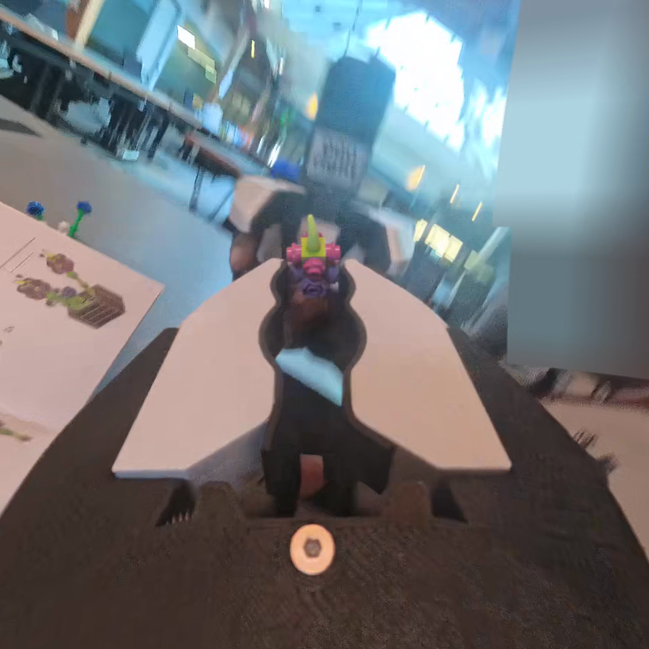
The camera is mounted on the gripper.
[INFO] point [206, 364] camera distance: 3.3 inches
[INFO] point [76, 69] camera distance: 90.6 inches
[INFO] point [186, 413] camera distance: 2.9 inches
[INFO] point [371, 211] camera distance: 7.9 inches
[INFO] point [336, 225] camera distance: 8.9 inches
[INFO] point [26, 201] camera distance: 14.5 inches
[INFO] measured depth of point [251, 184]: 6.1 inches
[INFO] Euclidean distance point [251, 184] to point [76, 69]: 123.6 inches
